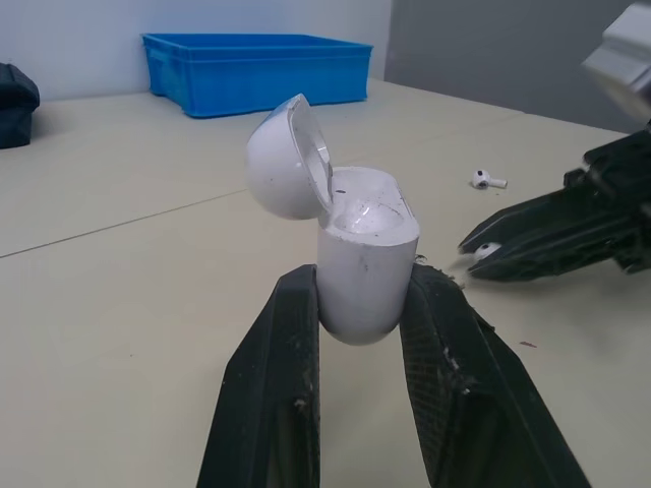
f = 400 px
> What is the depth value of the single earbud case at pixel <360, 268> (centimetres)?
Close to 7.6cm.
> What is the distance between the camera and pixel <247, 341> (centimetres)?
Roughly 6.9cm.
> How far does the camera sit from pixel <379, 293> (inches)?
3.1in, roughly.
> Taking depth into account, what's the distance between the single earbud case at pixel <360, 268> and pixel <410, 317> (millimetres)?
It comes to 15mm.
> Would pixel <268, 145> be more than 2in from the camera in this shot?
yes
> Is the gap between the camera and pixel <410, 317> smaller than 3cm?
no
